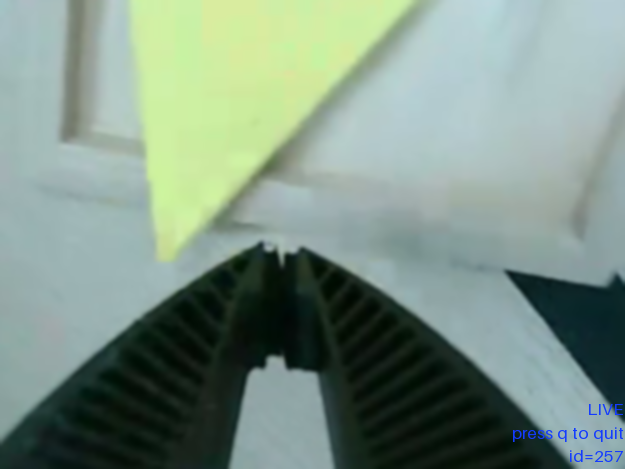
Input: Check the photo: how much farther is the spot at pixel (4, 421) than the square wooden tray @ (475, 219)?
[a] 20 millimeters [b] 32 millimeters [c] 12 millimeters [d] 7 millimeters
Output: [b]
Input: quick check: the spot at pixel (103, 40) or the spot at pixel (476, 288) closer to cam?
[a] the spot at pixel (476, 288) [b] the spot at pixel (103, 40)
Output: [b]
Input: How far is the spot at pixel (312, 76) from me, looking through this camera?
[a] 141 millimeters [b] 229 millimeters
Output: [a]
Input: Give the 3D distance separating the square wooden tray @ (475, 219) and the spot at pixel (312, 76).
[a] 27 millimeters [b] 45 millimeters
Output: [b]
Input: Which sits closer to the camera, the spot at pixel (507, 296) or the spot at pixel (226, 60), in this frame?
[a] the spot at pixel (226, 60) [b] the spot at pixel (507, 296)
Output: [a]
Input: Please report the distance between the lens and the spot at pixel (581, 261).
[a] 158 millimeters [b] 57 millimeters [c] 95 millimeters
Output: [a]
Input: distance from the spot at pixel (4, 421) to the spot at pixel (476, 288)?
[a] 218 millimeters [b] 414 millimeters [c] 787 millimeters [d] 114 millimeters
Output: [d]
